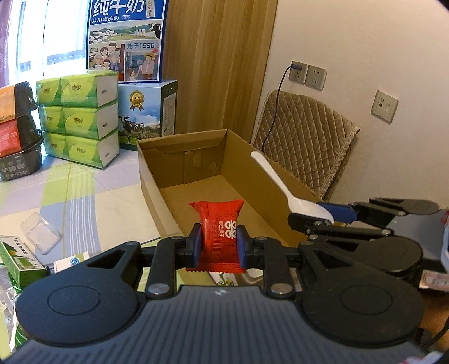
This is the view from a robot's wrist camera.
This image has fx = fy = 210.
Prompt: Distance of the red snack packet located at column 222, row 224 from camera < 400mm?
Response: yes

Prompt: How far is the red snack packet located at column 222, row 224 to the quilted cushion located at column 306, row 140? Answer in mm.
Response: distance from the red snack packet located at column 222, row 224 to the quilted cushion located at column 306, row 140 is roughly 682mm

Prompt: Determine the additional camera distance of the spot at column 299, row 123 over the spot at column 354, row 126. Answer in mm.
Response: The distance from the camera to the spot at column 299, row 123 exceeds that to the spot at column 354, row 126 by 163mm.

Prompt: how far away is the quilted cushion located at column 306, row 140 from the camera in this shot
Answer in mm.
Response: The camera depth at the quilted cushion located at column 306, row 140 is 727mm.

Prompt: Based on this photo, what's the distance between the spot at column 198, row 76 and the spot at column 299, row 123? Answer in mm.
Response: Straight-line distance, the spot at column 198, row 76 to the spot at column 299, row 123: 416mm.

